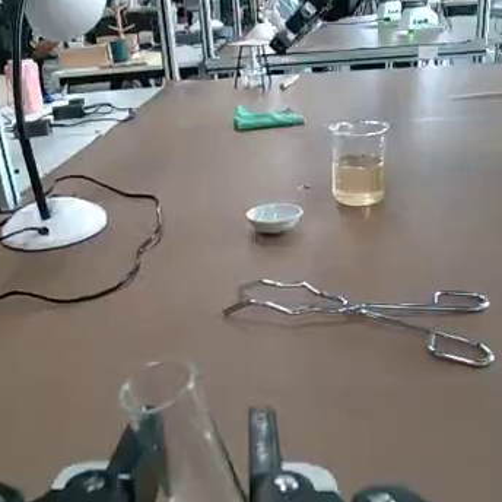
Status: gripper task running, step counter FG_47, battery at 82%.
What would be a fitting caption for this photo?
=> A robot gripper works at a brown lab table set with glassware and tools.
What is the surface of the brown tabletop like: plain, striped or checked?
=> Plain, with no pattern
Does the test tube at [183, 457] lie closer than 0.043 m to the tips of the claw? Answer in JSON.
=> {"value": true}
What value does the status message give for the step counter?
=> The step counter is given as FG_47.
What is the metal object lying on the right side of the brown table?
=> It is a pair of metal tongs.
